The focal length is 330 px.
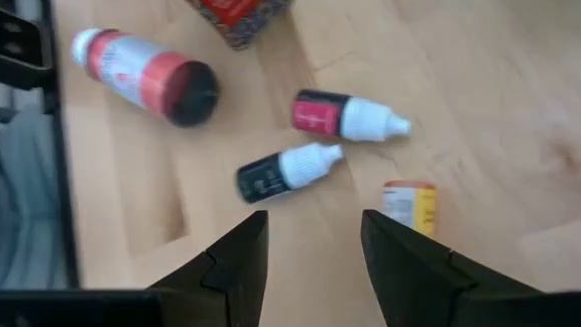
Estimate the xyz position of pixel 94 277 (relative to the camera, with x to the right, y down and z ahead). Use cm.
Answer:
(-12.2, 7.0, 19.6)

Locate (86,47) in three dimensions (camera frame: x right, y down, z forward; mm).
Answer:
(-117, -66, 182)

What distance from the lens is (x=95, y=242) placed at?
201 mm

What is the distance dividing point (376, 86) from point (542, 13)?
0.064 meters

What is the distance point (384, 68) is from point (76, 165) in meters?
0.209

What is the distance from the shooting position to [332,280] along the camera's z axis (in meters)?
0.138

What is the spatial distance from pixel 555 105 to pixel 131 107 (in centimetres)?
21.7

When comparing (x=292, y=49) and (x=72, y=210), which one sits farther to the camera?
(x=72, y=210)

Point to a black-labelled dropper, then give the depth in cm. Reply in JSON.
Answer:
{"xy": [285, 172], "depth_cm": 13.5}

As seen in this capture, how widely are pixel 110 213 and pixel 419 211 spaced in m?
0.180

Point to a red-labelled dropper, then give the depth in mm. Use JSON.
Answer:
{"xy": [346, 116], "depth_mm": 128}

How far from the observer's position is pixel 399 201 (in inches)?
4.61

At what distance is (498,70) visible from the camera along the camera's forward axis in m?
0.126

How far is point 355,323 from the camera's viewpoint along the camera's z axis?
5.18 inches

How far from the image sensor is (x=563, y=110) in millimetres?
115

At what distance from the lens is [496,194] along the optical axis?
0.119 m

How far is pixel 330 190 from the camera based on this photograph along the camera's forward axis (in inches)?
5.70

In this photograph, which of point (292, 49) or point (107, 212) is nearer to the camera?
point (292, 49)

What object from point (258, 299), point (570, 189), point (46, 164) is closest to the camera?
point (258, 299)
